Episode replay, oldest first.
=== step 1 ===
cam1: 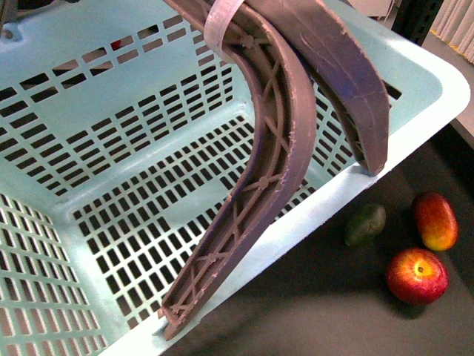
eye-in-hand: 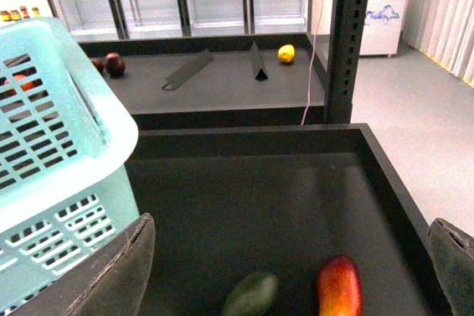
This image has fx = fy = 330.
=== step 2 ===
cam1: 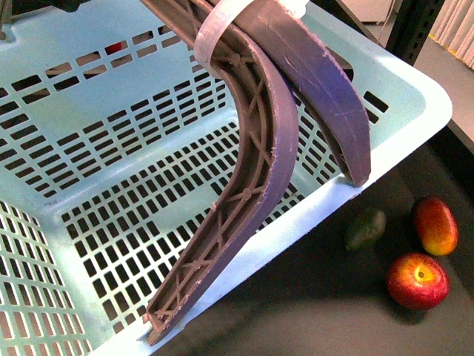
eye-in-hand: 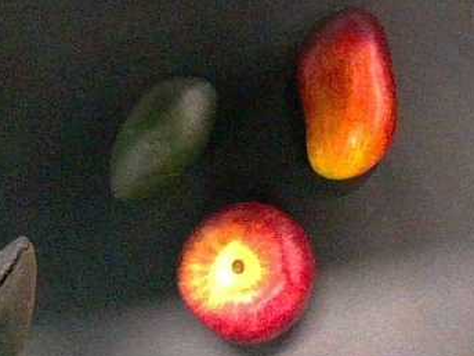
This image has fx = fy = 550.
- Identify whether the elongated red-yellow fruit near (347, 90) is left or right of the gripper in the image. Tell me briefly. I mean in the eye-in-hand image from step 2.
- Should be right.
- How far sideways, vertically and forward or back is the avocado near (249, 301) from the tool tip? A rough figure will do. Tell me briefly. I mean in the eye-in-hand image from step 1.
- You'd move 3 centimetres left, 34 centimetres down and 22 centimetres forward.
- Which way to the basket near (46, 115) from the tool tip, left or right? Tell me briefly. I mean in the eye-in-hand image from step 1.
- From what I can see, left.
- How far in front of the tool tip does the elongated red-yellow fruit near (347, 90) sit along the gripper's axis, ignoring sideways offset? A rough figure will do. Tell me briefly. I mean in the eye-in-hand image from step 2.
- About 24 centimetres along the axis.
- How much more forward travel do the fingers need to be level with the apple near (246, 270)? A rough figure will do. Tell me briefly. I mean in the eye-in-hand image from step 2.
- 15 centimetres in the pointing direction.
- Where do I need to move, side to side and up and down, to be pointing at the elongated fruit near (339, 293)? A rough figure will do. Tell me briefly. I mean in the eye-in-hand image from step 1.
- 10 centimetres right and 33 centimetres down, then it's aligned.
